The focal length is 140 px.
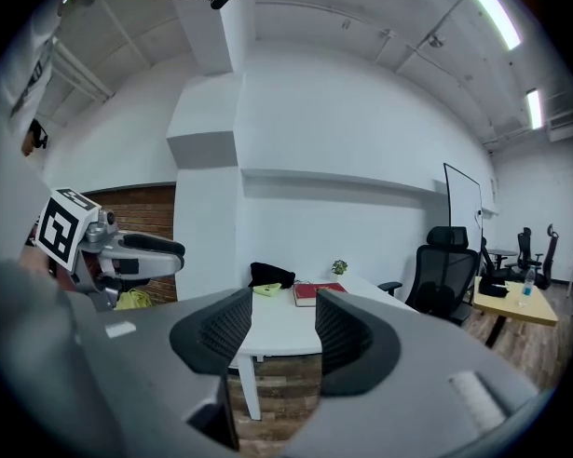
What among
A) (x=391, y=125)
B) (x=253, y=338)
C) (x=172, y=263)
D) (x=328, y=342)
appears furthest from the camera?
(x=391, y=125)

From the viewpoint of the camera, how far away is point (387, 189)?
0.986m

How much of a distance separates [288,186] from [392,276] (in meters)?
1.142

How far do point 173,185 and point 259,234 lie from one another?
0.753 m

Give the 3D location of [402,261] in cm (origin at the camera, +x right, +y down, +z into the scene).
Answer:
(100.8, 29.0, 102.3)

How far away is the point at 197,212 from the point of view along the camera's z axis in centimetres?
71.2

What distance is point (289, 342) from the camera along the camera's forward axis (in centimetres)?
39.2

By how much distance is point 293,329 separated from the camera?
0.461 metres

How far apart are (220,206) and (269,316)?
0.599 meters

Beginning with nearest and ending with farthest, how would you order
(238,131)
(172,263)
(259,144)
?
(172,263), (238,131), (259,144)

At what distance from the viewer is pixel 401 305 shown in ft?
1.747

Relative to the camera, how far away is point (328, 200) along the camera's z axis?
95.5cm

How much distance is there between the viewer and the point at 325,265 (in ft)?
3.200

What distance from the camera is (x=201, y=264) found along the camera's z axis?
722 mm

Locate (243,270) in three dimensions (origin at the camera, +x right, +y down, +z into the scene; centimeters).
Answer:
(-28.8, 28.2, 91.2)

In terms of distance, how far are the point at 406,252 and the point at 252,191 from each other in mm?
1377

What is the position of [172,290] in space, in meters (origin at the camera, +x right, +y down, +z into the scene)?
(-0.898, 0.502, 0.889)

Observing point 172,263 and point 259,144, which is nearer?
point 172,263

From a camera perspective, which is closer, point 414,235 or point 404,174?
point 404,174

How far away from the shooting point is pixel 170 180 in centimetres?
73.1

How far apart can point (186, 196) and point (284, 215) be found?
2.039 feet

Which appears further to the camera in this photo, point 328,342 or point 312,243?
point 312,243

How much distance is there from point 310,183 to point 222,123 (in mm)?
655
